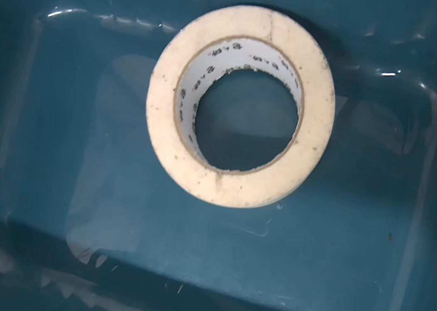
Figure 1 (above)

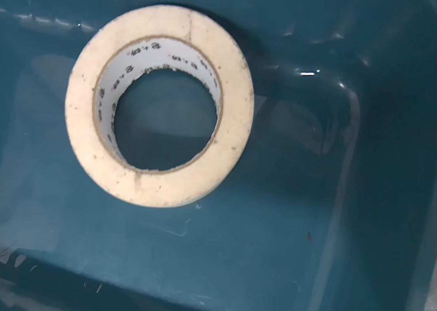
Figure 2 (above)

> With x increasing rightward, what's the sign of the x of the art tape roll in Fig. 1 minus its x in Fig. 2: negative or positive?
positive
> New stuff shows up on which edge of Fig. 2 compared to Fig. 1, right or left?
right
